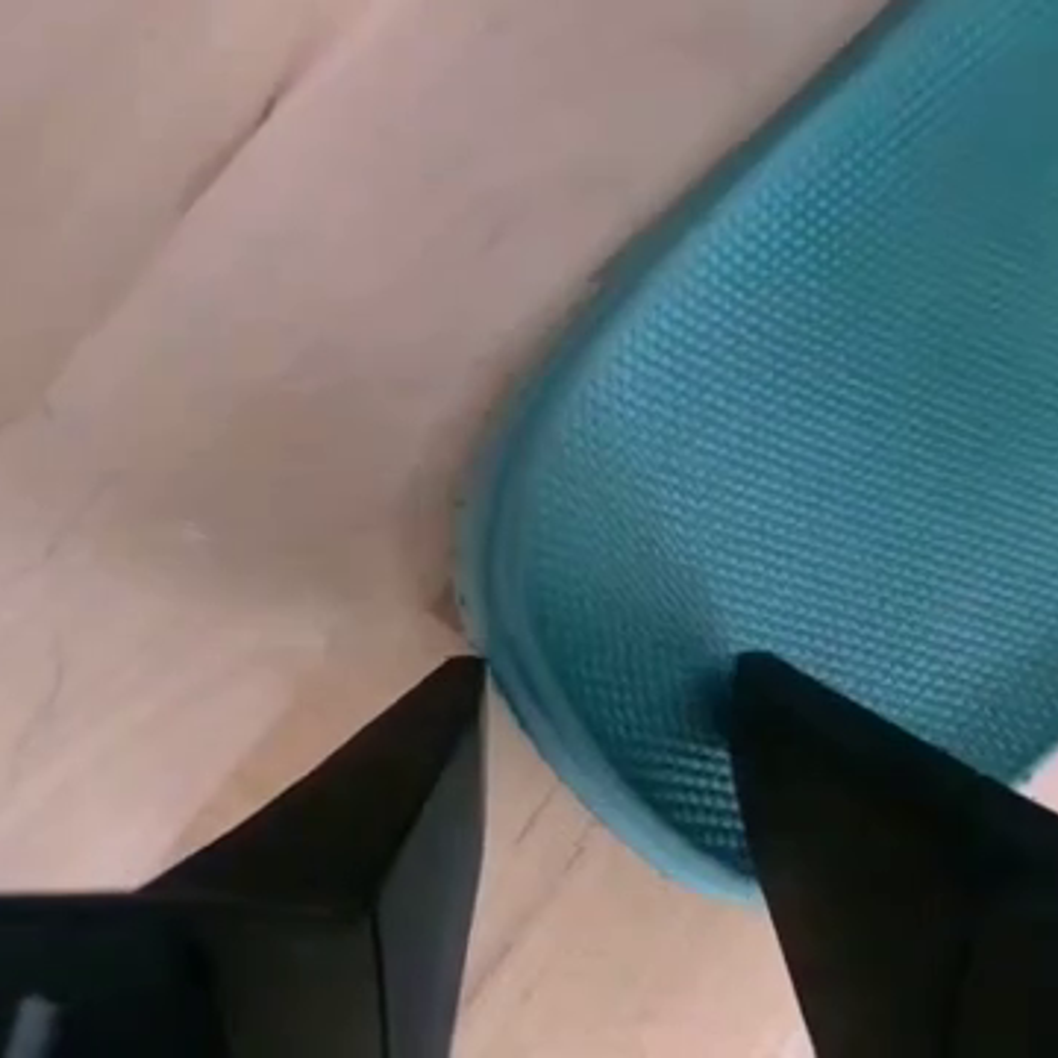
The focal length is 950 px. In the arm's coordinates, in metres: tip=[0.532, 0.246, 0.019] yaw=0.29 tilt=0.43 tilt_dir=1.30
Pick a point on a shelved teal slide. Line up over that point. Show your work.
Shelved teal slide: pixel (1000, 365)
Where the gripper would land: (622, 694)
Error right in the picture ≈ 0.049 m
Error up in the picture ≈ 0.040 m
Picture right, in the arm's axes = (cos(yaw), sin(yaw)) = (cos(0.29), sin(0.29)) = (0.958, 0.286)
Picture up, in the arm's axes = (-sin(yaw), cos(yaw)) = (-0.286, 0.958)
Move = error right × picture right + error up × picture up = 0.049 × (0.958, 0.286) + 0.040 × (-0.286, 0.958) = (0.036, 0.052) m
Goal = tip + move = (0.532, 0.246) + (0.036, 0.052) = (0.568, 0.298) m
Distance to move = √(0.036² + 0.052²) = 0.063 m
Lined up before moving (within 0.02 m)? 0.063 ≥ 0.02, so no
